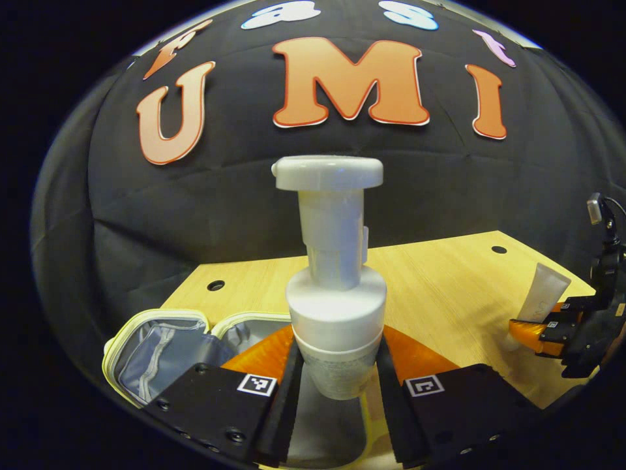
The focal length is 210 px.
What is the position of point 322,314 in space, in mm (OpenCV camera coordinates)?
(3, 35, 74)

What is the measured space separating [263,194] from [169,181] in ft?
1.057

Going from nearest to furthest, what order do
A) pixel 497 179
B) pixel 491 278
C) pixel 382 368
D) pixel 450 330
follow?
pixel 382 368 → pixel 450 330 → pixel 491 278 → pixel 497 179

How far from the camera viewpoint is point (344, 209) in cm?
6.7

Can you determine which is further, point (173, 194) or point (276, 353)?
point (173, 194)

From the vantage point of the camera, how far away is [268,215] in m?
0.585

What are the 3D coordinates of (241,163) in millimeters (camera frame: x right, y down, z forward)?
(-193, -212, 501)

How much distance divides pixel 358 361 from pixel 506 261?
0.639 m

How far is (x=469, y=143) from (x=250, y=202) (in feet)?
2.233

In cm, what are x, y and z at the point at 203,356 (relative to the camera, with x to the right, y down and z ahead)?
(-16.4, 19.1, 22.0)

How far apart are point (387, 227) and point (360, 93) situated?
0.451 meters

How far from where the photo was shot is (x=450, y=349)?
236 millimetres

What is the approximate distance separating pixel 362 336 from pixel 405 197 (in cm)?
56.6

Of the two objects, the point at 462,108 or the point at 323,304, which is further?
the point at 462,108

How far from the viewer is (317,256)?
0.078 metres

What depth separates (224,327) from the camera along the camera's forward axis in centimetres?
29.6

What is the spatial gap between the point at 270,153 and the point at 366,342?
51.9 cm

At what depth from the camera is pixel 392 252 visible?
0.609m

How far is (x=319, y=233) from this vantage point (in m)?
0.071

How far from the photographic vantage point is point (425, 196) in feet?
1.803

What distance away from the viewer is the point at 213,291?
0.517 m

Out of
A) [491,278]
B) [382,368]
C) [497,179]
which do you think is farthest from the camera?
[497,179]
